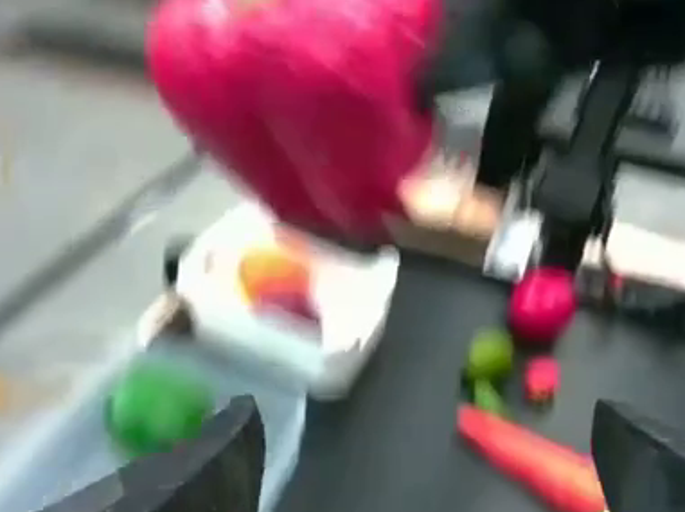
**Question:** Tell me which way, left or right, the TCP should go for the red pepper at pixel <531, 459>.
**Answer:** right

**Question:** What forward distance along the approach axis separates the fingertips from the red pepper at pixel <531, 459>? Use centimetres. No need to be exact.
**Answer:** 35

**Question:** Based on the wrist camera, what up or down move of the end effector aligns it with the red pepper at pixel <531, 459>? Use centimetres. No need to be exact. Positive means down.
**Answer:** +24

